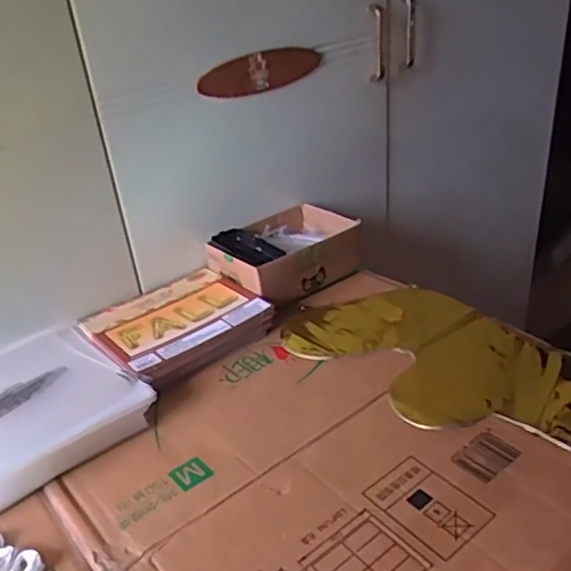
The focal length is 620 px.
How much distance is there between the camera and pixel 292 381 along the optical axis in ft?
2.264

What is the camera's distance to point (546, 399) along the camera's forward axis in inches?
24.98

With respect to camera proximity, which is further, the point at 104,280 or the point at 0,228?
the point at 104,280

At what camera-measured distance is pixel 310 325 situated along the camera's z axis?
0.781m

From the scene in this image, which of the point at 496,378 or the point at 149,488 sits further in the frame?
the point at 496,378

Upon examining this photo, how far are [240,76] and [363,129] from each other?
25.6 centimetres

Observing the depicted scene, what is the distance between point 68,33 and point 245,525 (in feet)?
1.810

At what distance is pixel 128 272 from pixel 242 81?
11.65 inches

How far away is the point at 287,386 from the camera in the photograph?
0.682 metres

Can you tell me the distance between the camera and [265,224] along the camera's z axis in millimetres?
915

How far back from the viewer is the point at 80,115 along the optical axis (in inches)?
28.67

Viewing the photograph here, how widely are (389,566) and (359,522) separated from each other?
1.83 inches

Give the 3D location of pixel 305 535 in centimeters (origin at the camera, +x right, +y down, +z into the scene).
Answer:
(1.6, 20.8, 50.2)

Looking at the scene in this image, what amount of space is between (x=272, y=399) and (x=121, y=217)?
31.8cm

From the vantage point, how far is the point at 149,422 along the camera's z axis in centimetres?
62.5

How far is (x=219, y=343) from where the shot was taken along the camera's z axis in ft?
2.391

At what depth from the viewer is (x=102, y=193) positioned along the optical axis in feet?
2.529

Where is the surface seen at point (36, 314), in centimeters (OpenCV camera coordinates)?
(-30.2, 3.5, 73.6)

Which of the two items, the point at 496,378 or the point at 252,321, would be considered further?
the point at 252,321

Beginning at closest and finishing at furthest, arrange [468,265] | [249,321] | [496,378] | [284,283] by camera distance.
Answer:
1. [496,378]
2. [249,321]
3. [284,283]
4. [468,265]

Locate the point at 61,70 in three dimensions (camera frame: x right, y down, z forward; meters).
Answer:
(-0.255, -0.244, 0.707)

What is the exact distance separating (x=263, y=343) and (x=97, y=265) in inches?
9.48

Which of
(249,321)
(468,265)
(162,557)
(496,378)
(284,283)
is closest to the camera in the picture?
(162,557)
